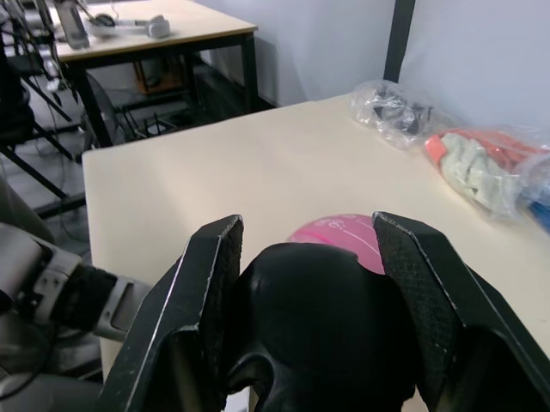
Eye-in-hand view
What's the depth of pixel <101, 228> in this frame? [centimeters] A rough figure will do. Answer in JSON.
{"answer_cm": 57}
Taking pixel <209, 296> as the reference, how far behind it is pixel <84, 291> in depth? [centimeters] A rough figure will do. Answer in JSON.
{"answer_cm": 26}
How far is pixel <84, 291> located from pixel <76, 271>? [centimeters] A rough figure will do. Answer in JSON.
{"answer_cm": 2}
